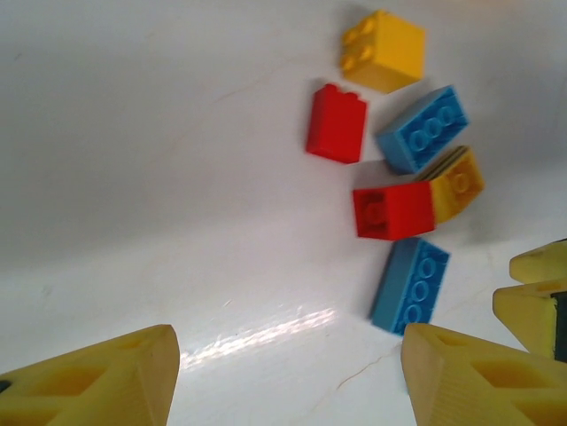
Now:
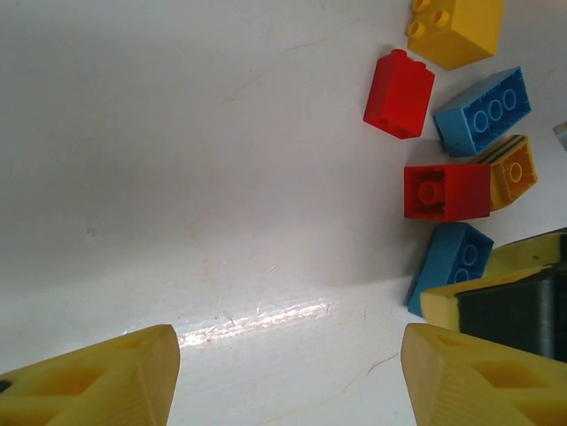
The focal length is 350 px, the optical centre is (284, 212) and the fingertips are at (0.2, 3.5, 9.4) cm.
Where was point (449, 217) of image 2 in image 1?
[395, 236]
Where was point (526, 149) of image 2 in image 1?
[469, 159]
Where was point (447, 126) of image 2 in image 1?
[388, 147]
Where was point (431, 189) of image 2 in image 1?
[377, 210]
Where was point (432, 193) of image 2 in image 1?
[378, 214]
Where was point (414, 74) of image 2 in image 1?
[345, 107]
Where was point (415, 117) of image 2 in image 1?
[351, 146]
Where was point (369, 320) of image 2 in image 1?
[333, 339]
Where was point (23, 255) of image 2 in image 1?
out of view
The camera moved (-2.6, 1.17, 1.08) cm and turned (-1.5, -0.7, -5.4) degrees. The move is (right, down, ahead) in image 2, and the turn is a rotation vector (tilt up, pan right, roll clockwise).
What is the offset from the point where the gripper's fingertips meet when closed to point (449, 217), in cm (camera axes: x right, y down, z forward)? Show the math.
Same point in image 1: (395, 236)
Lens distortion: small
Corrected for the turn = (395, 236) rotated by (1.5, 0.7, 5.4) degrees = (397, 237)
Disparity in x = 397 - 449 = -52 px
Pixels from centre = 397 - 284 = 113 px
Depth = (focal length * move right - pixels from centre * move ahead) / disparity = (350 * (-2.6) - 113 * 1.08) / (-52) = (-910 - 122.04) / (-52) = -1032.04 / (-52) = 19.8 cm
Right of the camera ≈ 9.5 cm
Down from the camera ≈ 0.3 cm
Offset = (right, down, depth) - fingertips = (9.5, 0.3, 19.8) - (0.2, 3.5, 9.4) = (9.3, -3.2, 10.4) cm
Between the fingers? no
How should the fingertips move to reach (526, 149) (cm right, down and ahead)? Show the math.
Same point in image 1: (469, 159)
Lens distortion: small
Corrected for the turn = (469, 159) rotated by (1.5, 0.7, 5.4) degrees = (480, 167)
Disparity in x = 480 - 526 = -46 px
Pixels from centre = 480 - 284 = 196 px
Depth = (focal length * move right - pixels from centre * move ahead) / disparity = (350 * (-2.6) - 196 * 1.08) / (-46) = (-910 - 211.68) / (-46) = -1121.68 / (-46) = 24.4 cm
Right of the camera ≈ 17.2 cm
Down from the camera ≈ -4.4 cm
Offset = (right, down, depth) - fingertips = (17.2, -4.4, 24.4) - (0.2, 3.5, 9.4) = (17.0, -7.9, 15.0) cm
Between the fingers? no
